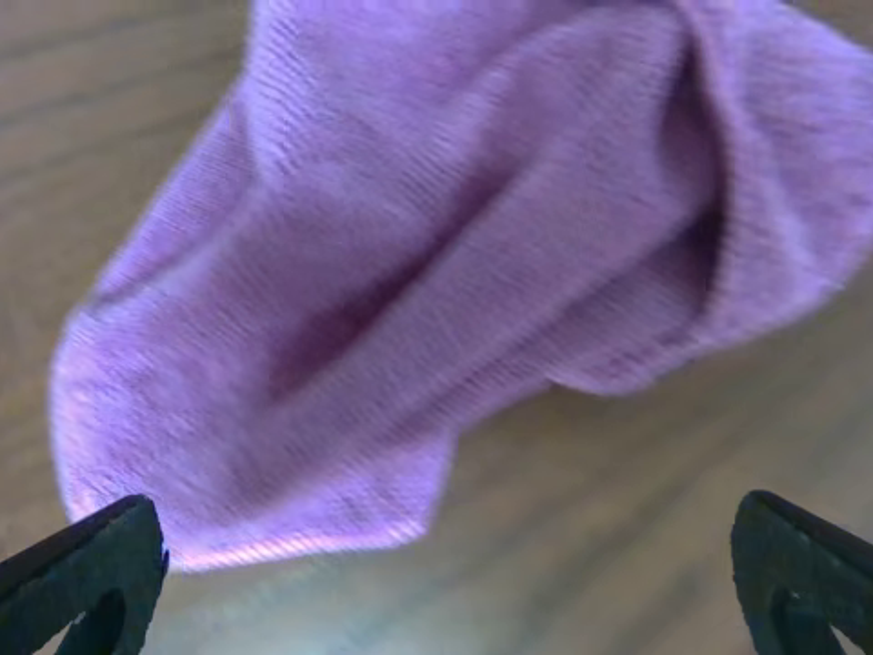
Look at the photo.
1. In 3D, how far are the fingertips from the cloth located at (481, 255)? Use cm. No need to be exact.
5 centimeters.
